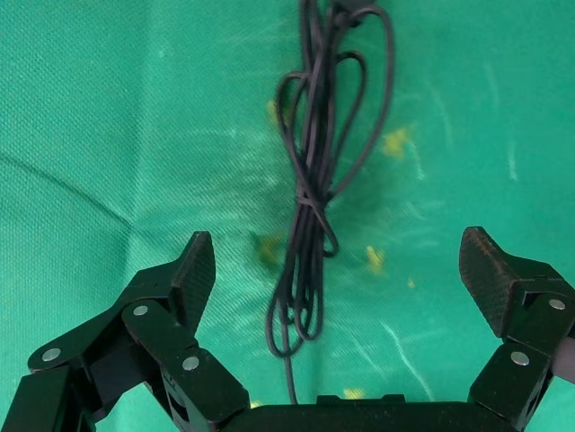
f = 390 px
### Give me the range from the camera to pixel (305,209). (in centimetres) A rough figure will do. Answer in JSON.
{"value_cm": 18}

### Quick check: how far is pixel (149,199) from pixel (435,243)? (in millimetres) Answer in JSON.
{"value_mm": 143}

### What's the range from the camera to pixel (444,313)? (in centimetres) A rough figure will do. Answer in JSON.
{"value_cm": 22}

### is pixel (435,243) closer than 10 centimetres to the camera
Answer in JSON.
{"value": false}

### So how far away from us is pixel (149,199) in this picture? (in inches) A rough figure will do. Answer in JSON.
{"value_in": 7}

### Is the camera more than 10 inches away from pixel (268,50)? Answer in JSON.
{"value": false}

